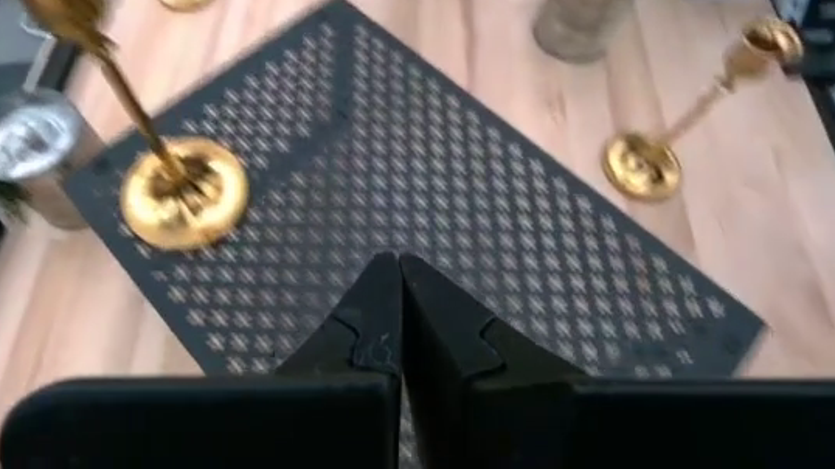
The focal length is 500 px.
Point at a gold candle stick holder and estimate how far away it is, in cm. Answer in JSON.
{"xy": [640, 165], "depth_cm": 44.3}
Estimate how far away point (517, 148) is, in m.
0.294
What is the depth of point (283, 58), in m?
0.323
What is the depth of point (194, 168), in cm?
26.9
